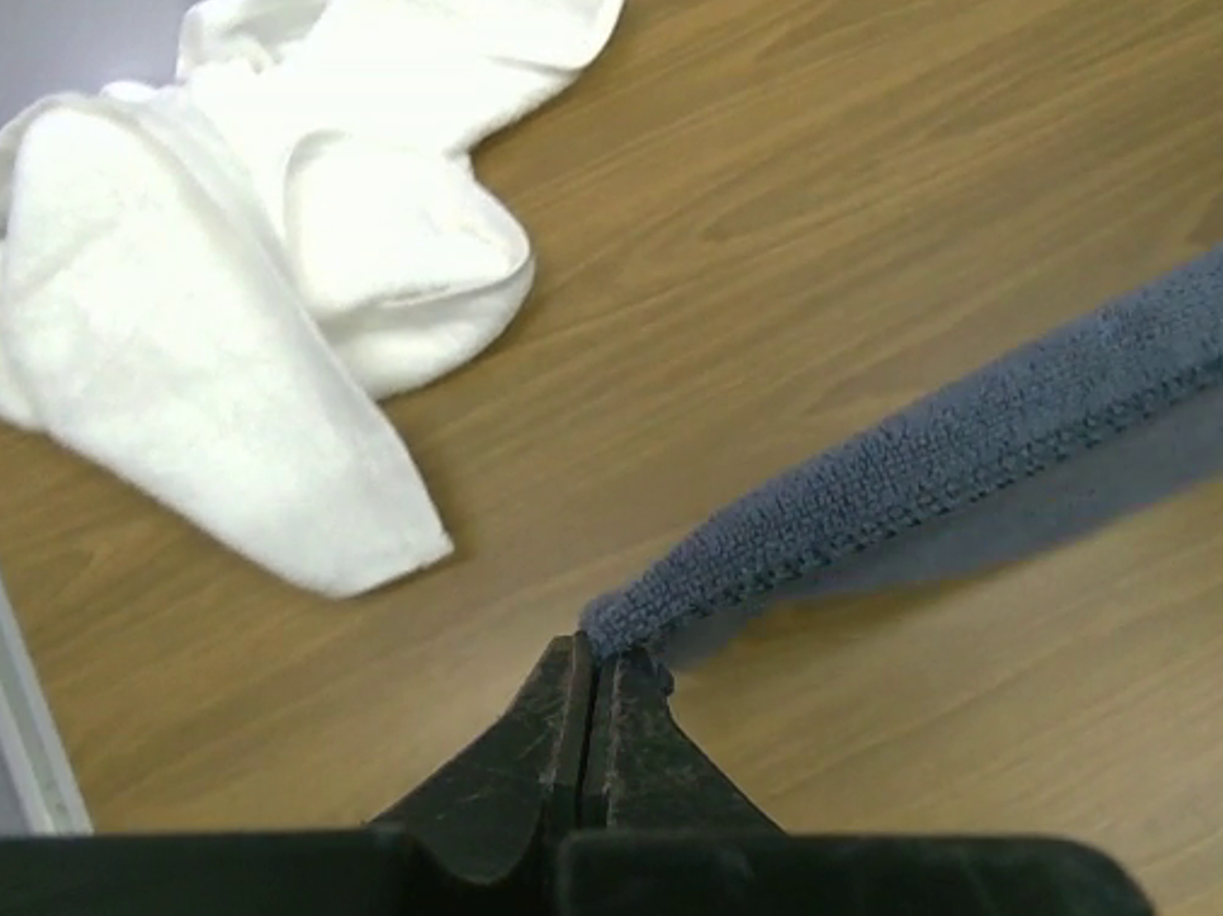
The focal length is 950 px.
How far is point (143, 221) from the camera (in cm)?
37.5
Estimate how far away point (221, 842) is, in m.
0.03
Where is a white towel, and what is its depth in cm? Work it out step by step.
Location: (257, 240)
Edge pixels: (3, 131), (524, 294)
Apparent size = sqrt((524 - 3)^2 + (294 - 131)^2) = 546 px
Physical size: about 23.2 cm
Distance from the camera = focal length * physical size / apparent size = 950 * 23.2 / 546 = 40.4 cm
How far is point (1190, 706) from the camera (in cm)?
39.5
